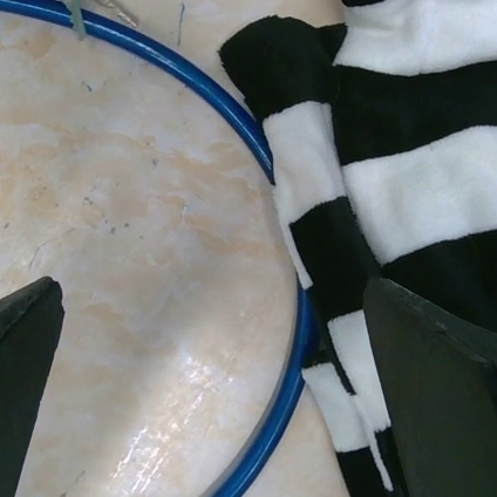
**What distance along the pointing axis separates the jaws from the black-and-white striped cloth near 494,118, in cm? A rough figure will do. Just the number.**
13

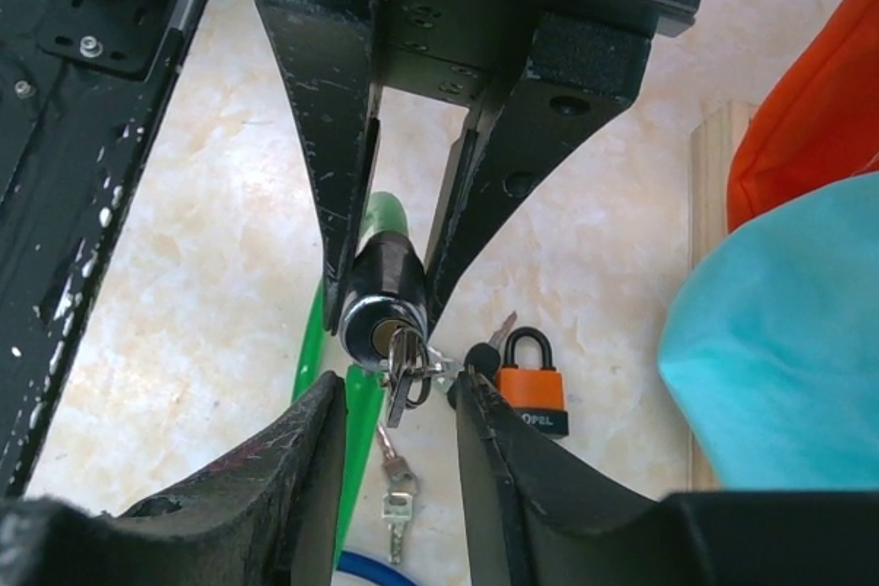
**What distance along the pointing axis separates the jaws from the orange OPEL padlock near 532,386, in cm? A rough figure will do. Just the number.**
13

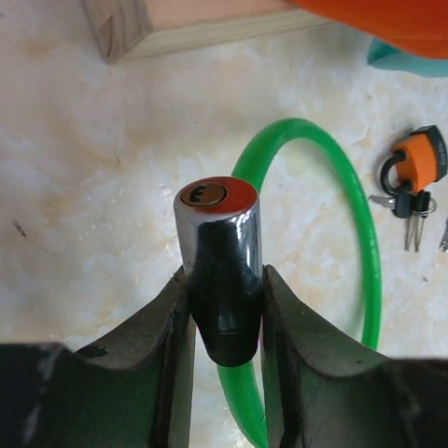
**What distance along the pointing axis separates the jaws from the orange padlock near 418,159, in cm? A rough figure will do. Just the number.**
17

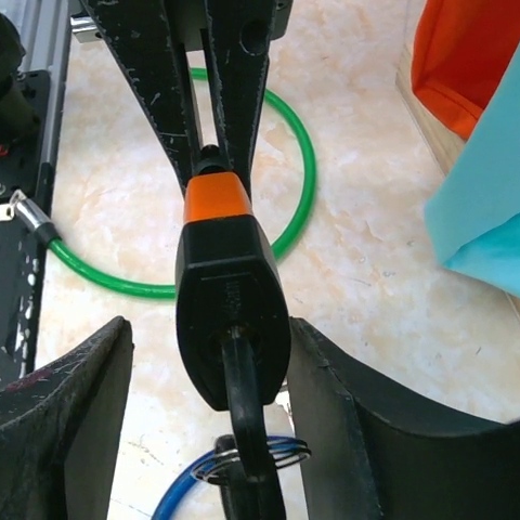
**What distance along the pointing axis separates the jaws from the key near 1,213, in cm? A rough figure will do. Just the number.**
27

